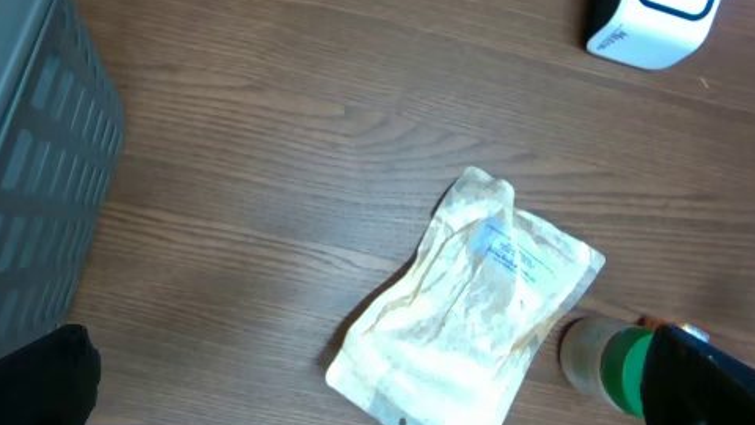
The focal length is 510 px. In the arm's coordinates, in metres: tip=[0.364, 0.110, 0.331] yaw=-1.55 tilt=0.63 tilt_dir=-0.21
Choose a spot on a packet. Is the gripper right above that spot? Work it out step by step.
Packet: at (430, 364)
Spot straight below the gripper: (277, 278)
Error right in the image: about 0.123 m
Error up in the image: about -0.066 m
Image right, in the arm's axes = (cos(yaw), sin(yaw)) = (cos(-1.55), sin(-1.55)) = (0.021, -1.000)
Image up, in the arm's axes = (-sin(yaw), cos(yaw)) = (1.000, 0.021)
Move = error right * image right + error up * image up = 0.123 * (0.021, -1.000) + (-0.066) * (1.000, 0.021) = (-0.063, -0.124) m
Target = tip + move = (0.364, 0.110) + (-0.063, -0.124) = (0.301, -0.014) m
Length of the move = sqrt((-0.063)^2 + (-0.124)^2) = 0.139 m
Lined up (within 0.02 m)? 0.139 >= 0.02, so no
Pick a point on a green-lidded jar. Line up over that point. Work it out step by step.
Green-lidded jar: at (604, 345)
Spot straight below the gripper: (277, 278)
Error right in the image: about 0.249 m
Error up in the image: about -0.047 m
Image right, in the arm's axes = (cos(yaw), sin(yaw)) = (cos(-1.55), sin(-1.55)) = (0.021, -1.000)
Image up, in the arm's axes = (-sin(yaw), cos(yaw)) = (1.000, 0.021)
Move = error right * image right + error up * image up = 0.249 * (0.021, -1.000) + (-0.047) * (1.000, 0.021) = (-0.042, -0.250) m
Target = tip + move = (0.364, 0.110) + (-0.042, -0.250) = (0.322, -0.140) m
Length of the move = sqrt((-0.042)^2 + (-0.250)^2) = 0.254 m
Lined up to begin with (within 0.02 m)? 0.254 >= 0.02, so no
